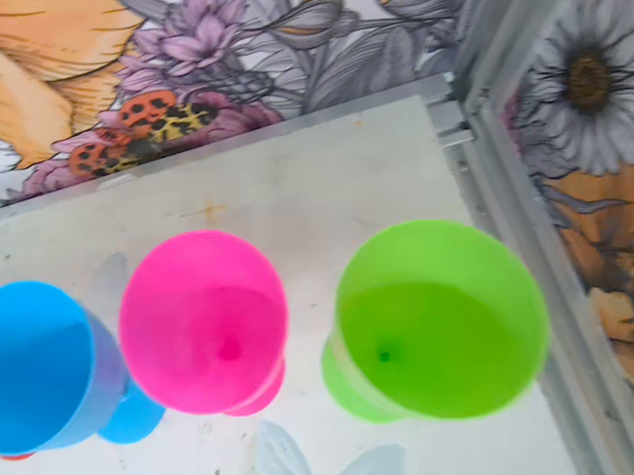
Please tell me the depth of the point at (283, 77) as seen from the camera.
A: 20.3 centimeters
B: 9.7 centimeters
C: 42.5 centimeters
C

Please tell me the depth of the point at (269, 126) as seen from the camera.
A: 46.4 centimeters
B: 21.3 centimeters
A

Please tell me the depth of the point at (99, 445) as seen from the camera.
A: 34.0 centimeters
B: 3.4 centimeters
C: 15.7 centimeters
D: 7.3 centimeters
A

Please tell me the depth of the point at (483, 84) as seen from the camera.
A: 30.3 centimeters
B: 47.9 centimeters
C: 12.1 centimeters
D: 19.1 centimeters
B

